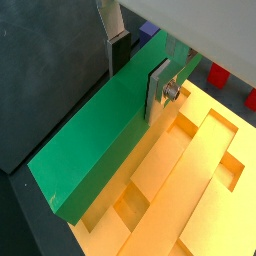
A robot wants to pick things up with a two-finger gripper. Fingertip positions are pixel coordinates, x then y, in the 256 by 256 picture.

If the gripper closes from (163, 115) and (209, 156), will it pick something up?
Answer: No

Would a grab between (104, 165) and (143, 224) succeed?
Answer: No

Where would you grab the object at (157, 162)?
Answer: [[141, 149], [175, 186]]

